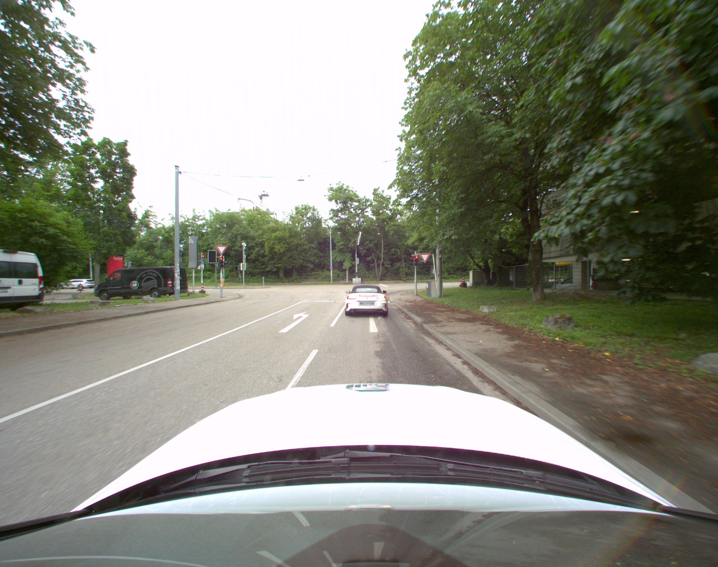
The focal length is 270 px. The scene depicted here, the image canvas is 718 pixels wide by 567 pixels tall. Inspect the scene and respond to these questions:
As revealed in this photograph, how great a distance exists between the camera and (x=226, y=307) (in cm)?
1494

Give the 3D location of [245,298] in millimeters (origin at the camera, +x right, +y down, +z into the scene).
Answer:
(-9247, 1271, 20885)

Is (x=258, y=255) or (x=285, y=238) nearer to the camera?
(x=285, y=238)

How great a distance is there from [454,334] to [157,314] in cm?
1282

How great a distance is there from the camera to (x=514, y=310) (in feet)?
32.2

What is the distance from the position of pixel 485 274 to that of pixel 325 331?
2119 cm

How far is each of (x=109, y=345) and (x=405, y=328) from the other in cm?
770

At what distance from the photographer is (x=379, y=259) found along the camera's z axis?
162 ft

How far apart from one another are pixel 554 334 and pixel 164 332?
10.4m

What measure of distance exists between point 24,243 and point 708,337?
2421 centimetres

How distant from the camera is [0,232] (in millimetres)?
12583

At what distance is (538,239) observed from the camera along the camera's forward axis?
547 cm

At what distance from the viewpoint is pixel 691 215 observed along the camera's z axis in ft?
16.7

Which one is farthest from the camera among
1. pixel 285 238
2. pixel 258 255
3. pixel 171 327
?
pixel 258 255

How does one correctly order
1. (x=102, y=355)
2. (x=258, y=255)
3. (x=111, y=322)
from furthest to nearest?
(x=258, y=255)
(x=111, y=322)
(x=102, y=355)

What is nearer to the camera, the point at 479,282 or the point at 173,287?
the point at 173,287

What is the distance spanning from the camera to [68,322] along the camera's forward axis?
9.21 metres

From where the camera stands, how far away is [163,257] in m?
46.5

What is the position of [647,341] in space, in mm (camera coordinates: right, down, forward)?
(5245, 1088, 4972)

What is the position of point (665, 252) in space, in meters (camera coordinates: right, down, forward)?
(5.81, -0.56, 5.17)

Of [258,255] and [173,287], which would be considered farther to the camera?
[258,255]

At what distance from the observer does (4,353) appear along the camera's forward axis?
5798mm

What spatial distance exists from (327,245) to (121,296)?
34.8 m
